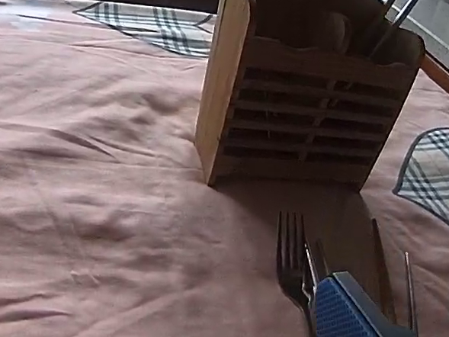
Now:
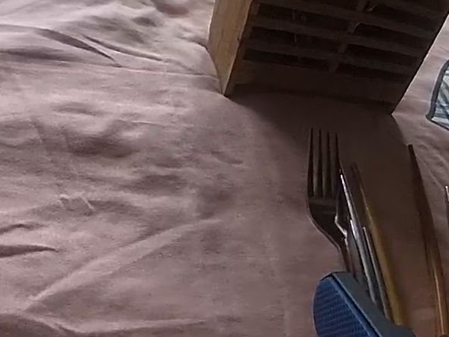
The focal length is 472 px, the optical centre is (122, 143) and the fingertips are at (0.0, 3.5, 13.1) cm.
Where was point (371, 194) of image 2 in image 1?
[333, 264]
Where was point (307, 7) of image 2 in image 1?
[277, 108]
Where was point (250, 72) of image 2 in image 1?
[229, 165]
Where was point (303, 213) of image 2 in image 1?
[273, 282]
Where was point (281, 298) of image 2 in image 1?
out of view
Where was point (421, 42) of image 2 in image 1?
[381, 128]
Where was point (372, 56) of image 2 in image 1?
[337, 144]
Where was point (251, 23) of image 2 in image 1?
[229, 125]
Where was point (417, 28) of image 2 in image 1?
[377, 117]
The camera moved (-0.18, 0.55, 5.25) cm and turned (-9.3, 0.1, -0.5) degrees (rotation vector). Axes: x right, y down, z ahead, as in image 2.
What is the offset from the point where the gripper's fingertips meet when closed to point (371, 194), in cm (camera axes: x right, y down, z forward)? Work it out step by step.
Same point in image 1: (333, 264)
Lens distortion: too large to triangulate
Depth by eye ≈ 23.7 cm
Right of the camera ≈ 14.0 cm
Down from the camera ≈ 2.9 cm
Offset = (right, down, depth) - fingertips = (14.0, 2.9, 23.7) - (0.0, 3.5, 13.1) = (14.0, -0.6, 10.6) cm
Is that point where the fingertips would close? no
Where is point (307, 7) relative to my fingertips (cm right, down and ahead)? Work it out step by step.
Same point in image 1: (277, 108)
Lens distortion: too large to triangulate
Depth by eye ≈ 24.3 cm
Right of the camera ≈ 10.4 cm
Down from the camera ≈ -7.7 cm
Offset = (right, down, depth) - fingertips = (10.4, -7.7, 24.3) - (0.0, 3.5, 13.1) = (10.4, -11.2, 11.2) cm
Is that point where the fingertips would close? no
